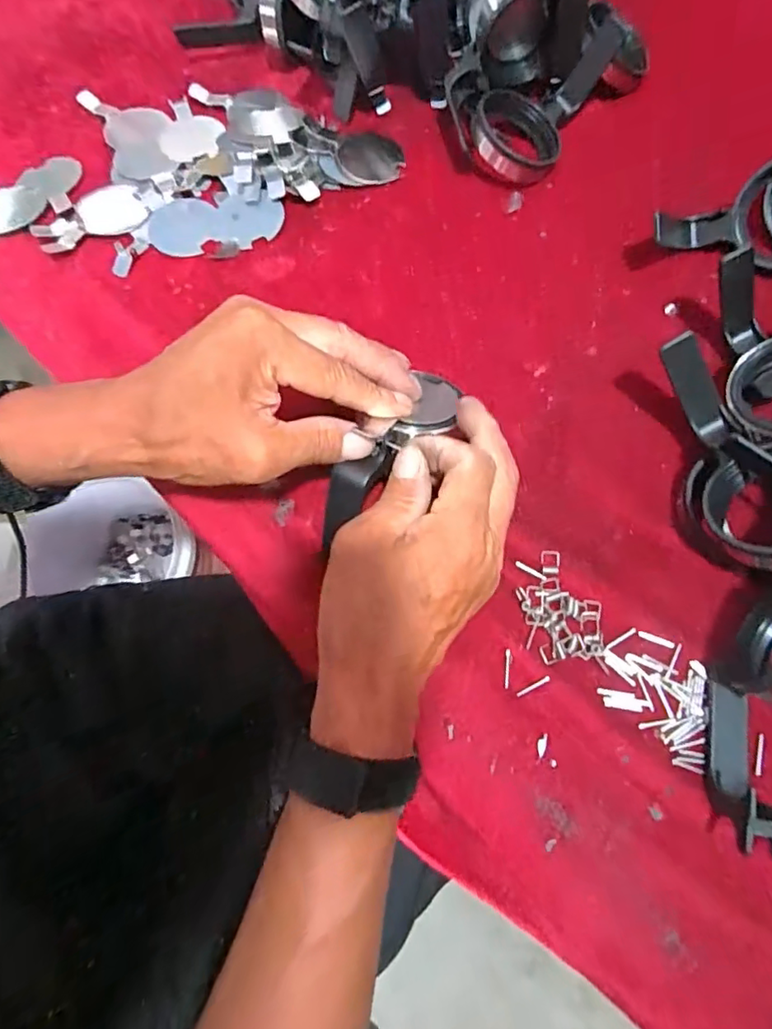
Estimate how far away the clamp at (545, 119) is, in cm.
44.6
